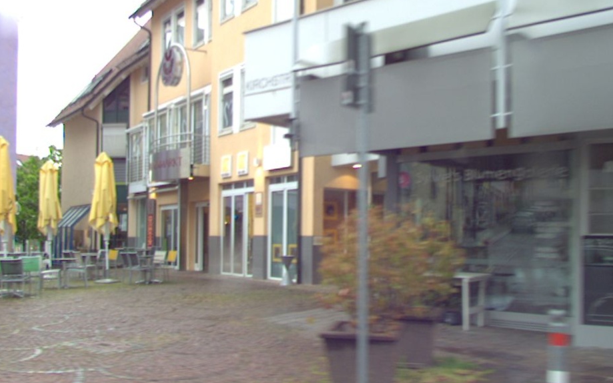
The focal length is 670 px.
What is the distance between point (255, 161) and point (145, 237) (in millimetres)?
12219

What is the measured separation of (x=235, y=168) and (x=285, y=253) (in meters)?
3.68

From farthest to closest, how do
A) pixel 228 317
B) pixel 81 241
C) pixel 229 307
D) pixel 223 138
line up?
pixel 81 241
pixel 223 138
pixel 229 307
pixel 228 317

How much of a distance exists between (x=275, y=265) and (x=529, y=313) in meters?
10.2

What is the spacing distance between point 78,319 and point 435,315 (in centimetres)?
661

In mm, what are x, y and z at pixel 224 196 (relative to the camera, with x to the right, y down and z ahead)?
(-2619, 166, 21188)

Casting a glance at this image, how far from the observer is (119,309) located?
11729 mm

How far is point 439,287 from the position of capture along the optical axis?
6.04m

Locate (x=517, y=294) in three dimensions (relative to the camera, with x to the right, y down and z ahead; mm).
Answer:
(3008, 1433, 9507)

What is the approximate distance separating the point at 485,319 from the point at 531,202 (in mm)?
1761

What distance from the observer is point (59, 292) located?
1581 centimetres

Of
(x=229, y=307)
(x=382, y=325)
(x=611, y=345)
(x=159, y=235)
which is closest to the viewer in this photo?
(x=611, y=345)

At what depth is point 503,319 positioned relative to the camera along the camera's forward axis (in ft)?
31.3

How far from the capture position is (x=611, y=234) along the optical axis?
800 centimetres

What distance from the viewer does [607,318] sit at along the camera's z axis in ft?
26.1

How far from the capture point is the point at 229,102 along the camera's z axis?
71.1 feet

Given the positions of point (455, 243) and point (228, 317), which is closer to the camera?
point (455, 243)

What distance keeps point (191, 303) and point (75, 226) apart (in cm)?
2053

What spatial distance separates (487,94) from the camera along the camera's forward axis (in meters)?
7.36

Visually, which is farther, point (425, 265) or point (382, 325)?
point (382, 325)

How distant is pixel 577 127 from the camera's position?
6.70 metres

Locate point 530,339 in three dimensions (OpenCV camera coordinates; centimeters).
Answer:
(290, 187, 859)
